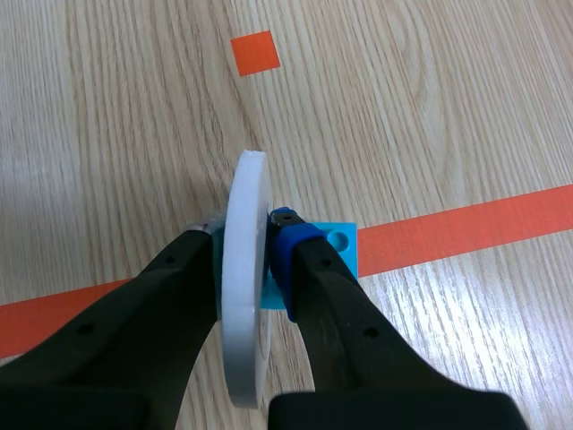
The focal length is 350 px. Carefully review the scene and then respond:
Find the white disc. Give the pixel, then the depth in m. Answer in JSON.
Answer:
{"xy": [249, 179], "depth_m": 0.090}

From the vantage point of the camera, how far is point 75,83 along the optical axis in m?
0.159

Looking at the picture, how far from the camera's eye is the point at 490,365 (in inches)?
5.82

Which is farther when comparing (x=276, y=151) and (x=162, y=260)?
(x=276, y=151)

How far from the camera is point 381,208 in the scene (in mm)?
157

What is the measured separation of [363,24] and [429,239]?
110 mm

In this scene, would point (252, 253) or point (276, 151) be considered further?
point (276, 151)

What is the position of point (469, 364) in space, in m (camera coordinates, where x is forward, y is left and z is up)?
(0.147, -0.076, -0.064)

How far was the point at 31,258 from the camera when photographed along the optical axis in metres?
0.144

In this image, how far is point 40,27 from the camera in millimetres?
163

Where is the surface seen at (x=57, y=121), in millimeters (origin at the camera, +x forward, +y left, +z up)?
(155, 105, 41)

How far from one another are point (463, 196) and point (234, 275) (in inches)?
4.96

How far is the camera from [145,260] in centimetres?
14.7

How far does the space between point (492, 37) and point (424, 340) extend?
154mm

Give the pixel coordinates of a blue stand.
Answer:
[338, 248]

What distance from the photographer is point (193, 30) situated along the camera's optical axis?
0.167 m

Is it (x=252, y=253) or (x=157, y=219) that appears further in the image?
(x=157, y=219)

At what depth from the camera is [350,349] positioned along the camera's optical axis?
61 millimetres

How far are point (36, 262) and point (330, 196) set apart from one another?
0.418ft
